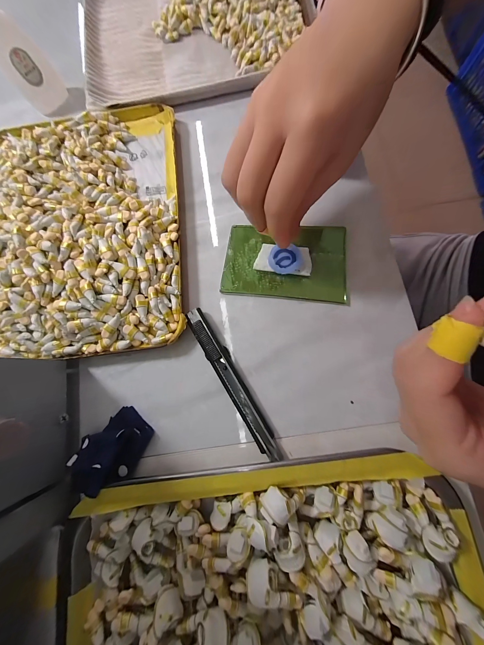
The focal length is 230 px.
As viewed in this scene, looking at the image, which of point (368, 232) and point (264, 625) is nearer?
point (264, 625)

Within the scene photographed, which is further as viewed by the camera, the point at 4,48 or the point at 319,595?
the point at 4,48

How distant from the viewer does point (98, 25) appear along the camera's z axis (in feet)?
0.869

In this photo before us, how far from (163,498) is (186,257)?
0.621 feet

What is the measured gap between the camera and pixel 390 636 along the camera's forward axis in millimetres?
133

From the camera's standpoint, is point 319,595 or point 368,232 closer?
point 319,595

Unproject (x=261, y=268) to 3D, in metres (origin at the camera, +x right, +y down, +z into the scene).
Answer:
(0.017, -0.047, 0.195)

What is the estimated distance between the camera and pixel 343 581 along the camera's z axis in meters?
0.139

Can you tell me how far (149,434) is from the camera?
180 millimetres

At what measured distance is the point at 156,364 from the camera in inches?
7.60

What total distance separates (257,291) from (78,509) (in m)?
0.204

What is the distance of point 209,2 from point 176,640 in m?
0.540

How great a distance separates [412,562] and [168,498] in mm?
154

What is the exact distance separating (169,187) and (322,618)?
0.331 metres

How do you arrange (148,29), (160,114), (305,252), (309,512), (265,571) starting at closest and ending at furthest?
1. (265,571)
2. (309,512)
3. (305,252)
4. (160,114)
5. (148,29)

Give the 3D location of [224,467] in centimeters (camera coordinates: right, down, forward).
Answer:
(-1.2, 10.1, 15.8)

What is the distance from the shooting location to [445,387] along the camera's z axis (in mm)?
96

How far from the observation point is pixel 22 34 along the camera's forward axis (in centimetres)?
21.1

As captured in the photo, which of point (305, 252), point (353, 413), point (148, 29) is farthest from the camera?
point (148, 29)

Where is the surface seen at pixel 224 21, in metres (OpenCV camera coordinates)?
(-0.019, -0.319, 0.240)

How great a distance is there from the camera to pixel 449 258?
1.055 feet

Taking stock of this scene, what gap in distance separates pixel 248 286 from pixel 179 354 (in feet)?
0.272

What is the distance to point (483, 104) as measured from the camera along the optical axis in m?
0.888
